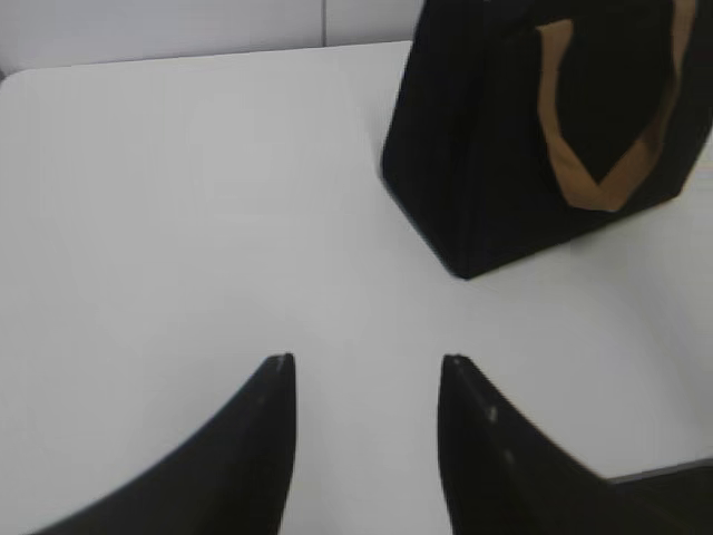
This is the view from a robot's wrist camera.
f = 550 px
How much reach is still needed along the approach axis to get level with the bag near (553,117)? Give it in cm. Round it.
28cm
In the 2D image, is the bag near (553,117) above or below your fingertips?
above
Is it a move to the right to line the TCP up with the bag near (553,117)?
yes
